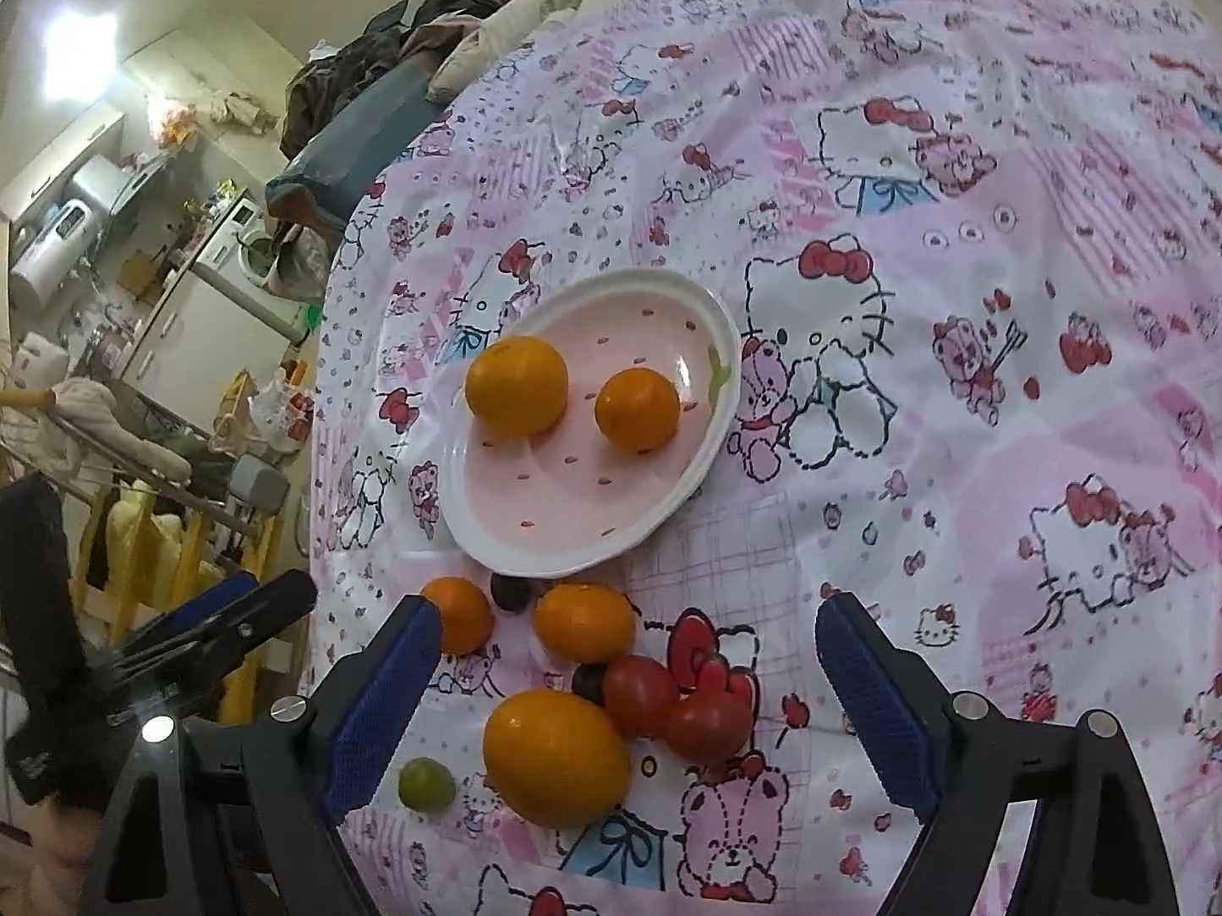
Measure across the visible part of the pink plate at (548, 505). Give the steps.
Physical size ≈ 19.1 cm
Edges: (481, 562), (701, 287)
Apparent size = √((701 - 481)² + (562 - 287)²) = 352 px
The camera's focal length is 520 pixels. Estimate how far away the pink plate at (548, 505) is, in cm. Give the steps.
Depth = focal length · physical size / apparent size = 520 · 19.1 / 352 = 28.2 cm
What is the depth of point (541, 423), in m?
0.301
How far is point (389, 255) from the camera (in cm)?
50.2
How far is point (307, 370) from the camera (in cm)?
210.3
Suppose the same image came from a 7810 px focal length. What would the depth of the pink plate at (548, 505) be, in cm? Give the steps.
Depth = focal length · physical size / apparent size = 7810 · 19.1 / 352 = 423.8 cm
